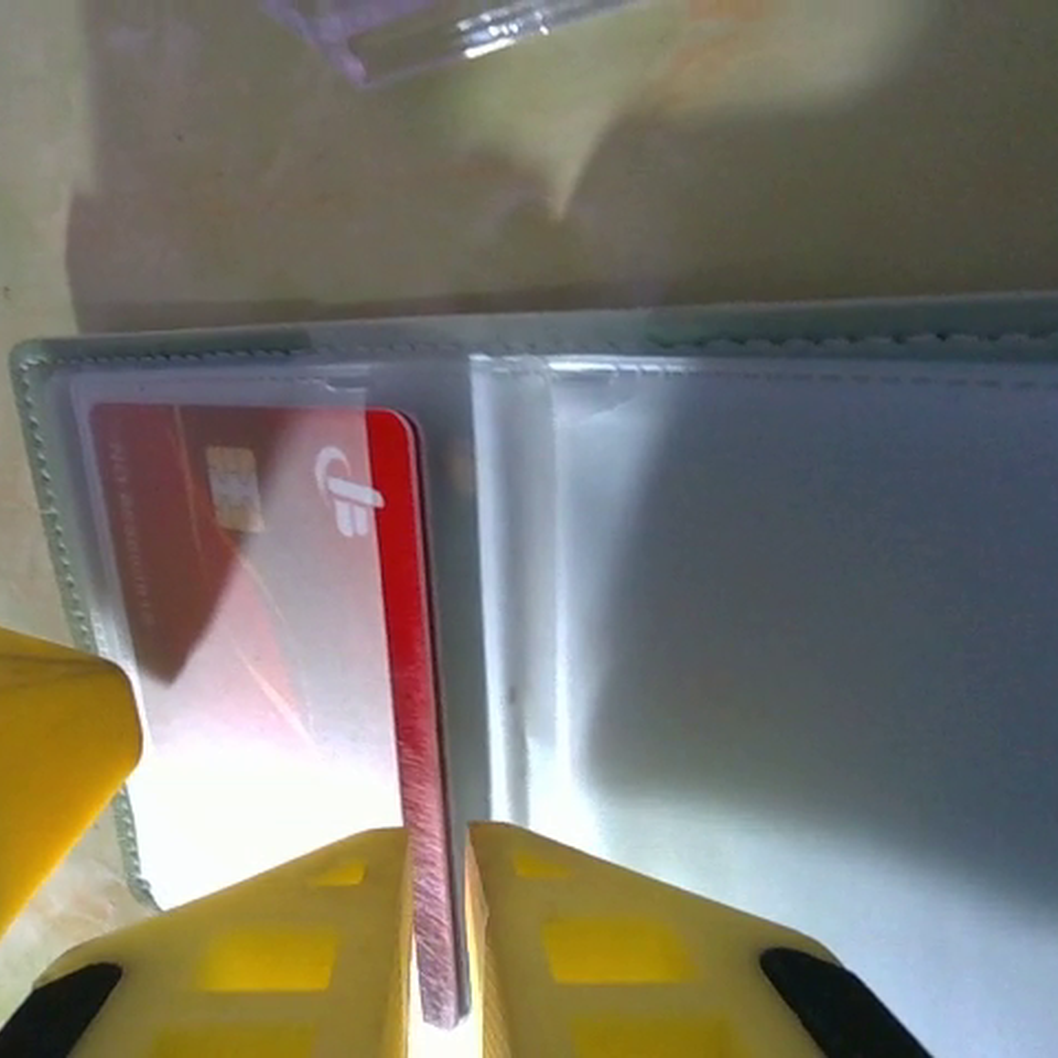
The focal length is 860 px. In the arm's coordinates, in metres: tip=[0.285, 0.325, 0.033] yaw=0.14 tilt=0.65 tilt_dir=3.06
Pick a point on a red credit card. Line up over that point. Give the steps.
Red credit card: at (267, 538)
Spot straight below the gripper: (495, 813)
Offset right in the image: about -0.031 m
Offset up in the image: about 0.030 m
Image right, in the arm's axes = (cos(yaw), sin(yaw)) = (cos(0.14), sin(0.14)) = (0.990, 0.140)
Image up, in the arm's axes = (-sin(yaw), cos(yaw)) = (-0.140, 0.990)
Move = offset right * image right + offset up * image up = -0.031 * (0.990, 0.140) + 0.030 * (-0.140, 0.990) = (-0.035, 0.025) m
Goal = tip + move = (0.285, 0.325) + (-0.035, 0.025) = (0.250, 0.350) m
Length of the move = sqrt((-0.035)^2 + 0.025^2) = 0.043 m
Lined up to begin with (within 0.02 m)? 0.043 >= 0.02, so no
